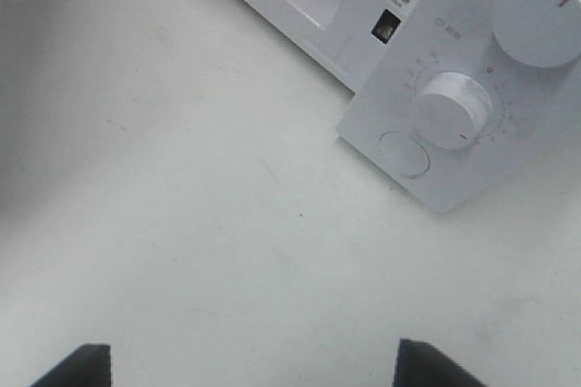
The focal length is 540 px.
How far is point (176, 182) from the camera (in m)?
0.373
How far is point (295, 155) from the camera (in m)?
0.393
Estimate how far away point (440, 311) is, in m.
0.376
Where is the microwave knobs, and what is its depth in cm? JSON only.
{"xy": [455, 104], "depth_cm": 27.4}
